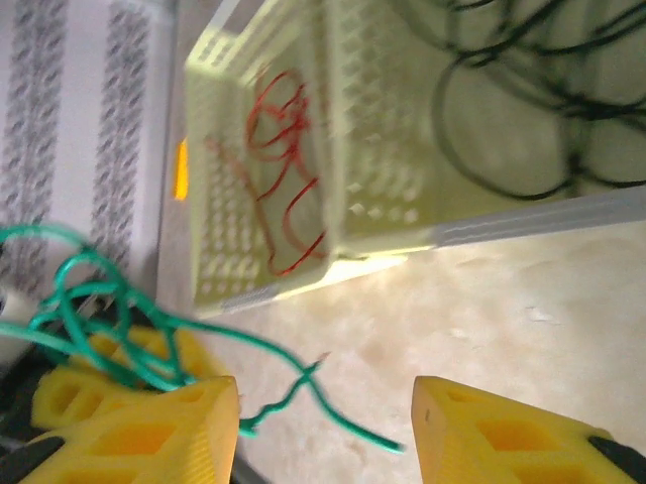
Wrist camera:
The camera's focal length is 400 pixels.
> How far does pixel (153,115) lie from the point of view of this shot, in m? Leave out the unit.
0.777
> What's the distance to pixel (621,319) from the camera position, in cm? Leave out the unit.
19.0
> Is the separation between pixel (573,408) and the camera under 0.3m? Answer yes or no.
yes
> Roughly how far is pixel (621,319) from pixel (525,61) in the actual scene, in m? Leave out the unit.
0.150
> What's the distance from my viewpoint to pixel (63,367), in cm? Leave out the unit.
14.0
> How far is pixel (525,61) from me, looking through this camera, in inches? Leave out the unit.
9.0
